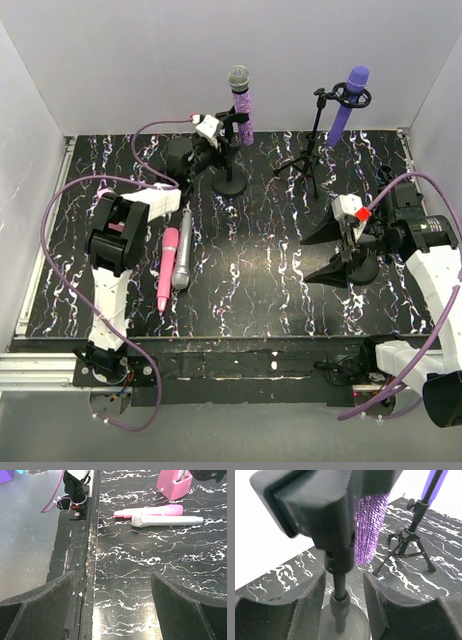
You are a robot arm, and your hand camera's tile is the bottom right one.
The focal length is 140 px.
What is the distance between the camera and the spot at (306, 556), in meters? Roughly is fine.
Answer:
I'd say 0.38 m.
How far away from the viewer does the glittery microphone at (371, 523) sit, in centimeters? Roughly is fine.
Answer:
The depth is 11 cm.
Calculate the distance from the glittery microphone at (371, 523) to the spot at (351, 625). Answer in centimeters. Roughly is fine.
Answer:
I'd say 21 cm.
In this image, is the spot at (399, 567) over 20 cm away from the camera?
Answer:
yep
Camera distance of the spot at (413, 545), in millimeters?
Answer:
416 mm or so.
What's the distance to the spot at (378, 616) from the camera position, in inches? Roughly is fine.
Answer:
3 in from the camera.
